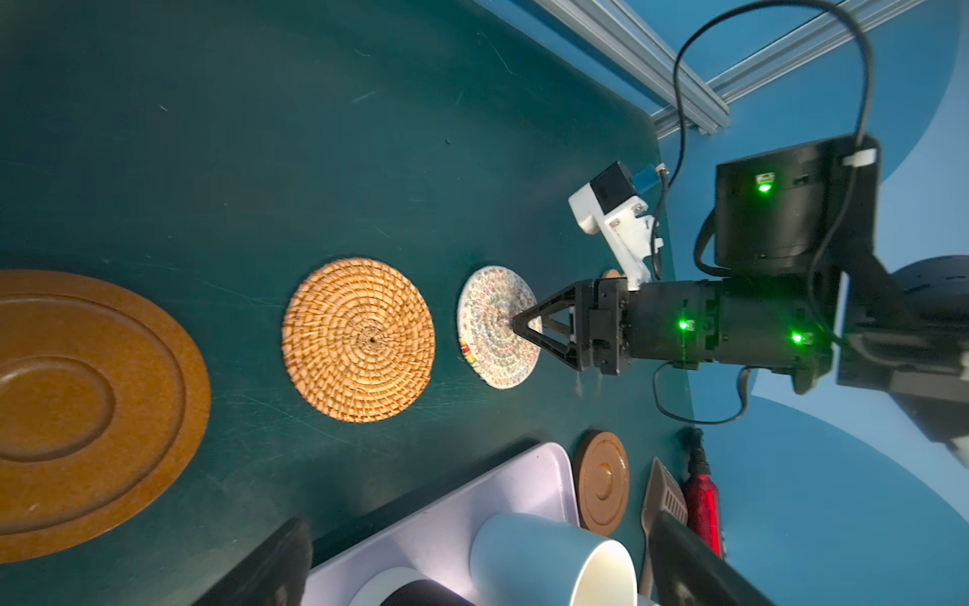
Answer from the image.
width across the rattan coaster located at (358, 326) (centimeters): 10.2
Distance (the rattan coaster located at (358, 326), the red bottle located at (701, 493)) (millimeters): 564
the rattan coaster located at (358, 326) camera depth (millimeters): 230
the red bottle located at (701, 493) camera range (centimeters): 52.0
